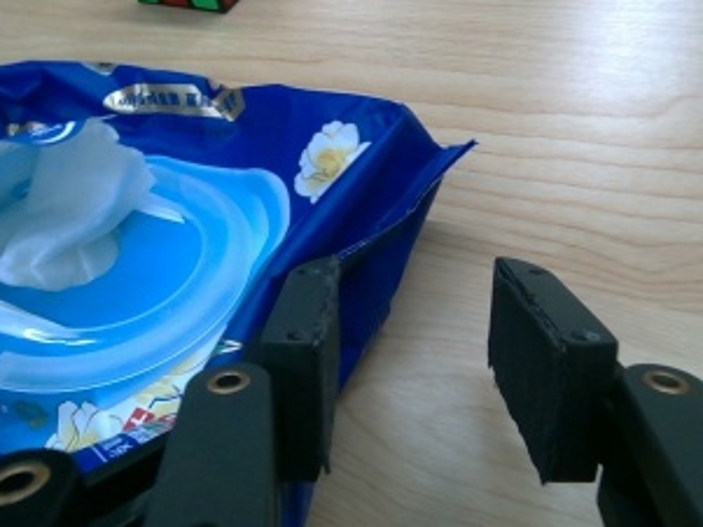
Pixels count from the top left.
- Which of the spot at pixel [281, 106] and the spot at pixel [566, 236] is at the front, depth-wise?
- The spot at pixel [566, 236]
- Which sits further from the lens, the spot at pixel [491, 500] or the spot at pixel [68, 276]?
- The spot at pixel [68, 276]
- is the spot at pixel [526, 229] closer than 20cm to the camera
Reply YES or NO.
- YES
- I want to know how far the spot at pixel [38, 239] is from the camera. [cm]
- 14.9cm
- what is distance of the spot at pixel [148, 278] to the camera
[cm]
- 15.1cm
- I'd like to know the distance between the spot at pixel [281, 106] and the spot at pixel [526, 229]. [cm]
- 9.2cm
